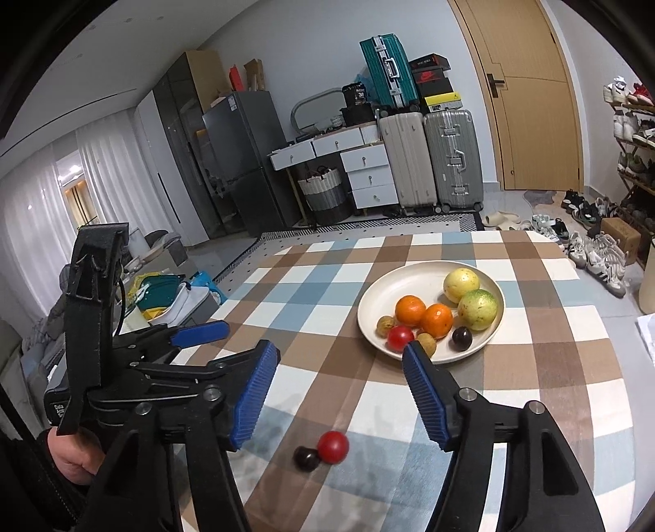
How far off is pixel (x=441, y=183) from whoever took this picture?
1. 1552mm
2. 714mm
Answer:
1
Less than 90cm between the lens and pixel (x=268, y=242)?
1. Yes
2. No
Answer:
2
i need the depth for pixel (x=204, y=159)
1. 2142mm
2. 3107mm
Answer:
1
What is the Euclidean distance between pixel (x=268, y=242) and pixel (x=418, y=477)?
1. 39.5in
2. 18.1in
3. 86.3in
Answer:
3
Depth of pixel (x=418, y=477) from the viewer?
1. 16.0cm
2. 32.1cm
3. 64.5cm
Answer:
1
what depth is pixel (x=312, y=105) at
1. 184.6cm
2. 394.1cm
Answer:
1
